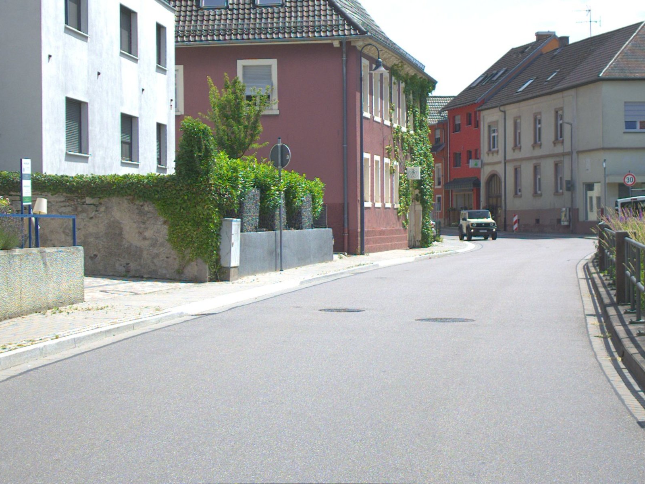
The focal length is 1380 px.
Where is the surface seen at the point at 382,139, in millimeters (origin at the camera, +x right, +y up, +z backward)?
(2133, 3627, -49138)

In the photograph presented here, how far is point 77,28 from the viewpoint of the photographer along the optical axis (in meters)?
31.3

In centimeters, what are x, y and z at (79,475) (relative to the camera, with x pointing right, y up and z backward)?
(-137, -131, -777)

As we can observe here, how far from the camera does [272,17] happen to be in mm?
47272

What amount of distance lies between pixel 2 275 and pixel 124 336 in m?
1.66

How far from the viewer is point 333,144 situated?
46.8 meters

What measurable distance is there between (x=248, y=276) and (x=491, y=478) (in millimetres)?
21004

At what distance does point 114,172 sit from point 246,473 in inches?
1057

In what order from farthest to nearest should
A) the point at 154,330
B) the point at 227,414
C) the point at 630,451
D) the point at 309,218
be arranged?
the point at 309,218, the point at 154,330, the point at 227,414, the point at 630,451

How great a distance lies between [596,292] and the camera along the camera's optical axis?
1003 inches

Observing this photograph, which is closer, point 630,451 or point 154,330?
point 630,451

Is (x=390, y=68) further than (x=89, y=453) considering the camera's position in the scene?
Yes

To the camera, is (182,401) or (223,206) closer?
(182,401)

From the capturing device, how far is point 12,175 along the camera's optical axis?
2732 centimetres

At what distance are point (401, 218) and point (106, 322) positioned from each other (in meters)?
36.5

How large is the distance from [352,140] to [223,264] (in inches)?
765

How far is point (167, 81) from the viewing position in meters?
39.5

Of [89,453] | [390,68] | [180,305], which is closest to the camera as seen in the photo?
[89,453]

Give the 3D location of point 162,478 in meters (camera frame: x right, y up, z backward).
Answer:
(-0.91, -1.33, -7.80)

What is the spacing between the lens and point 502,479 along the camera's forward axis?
7.94 metres

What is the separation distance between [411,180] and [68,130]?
1027 inches

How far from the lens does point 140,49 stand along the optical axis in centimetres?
3743

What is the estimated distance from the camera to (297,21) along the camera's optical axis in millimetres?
46871
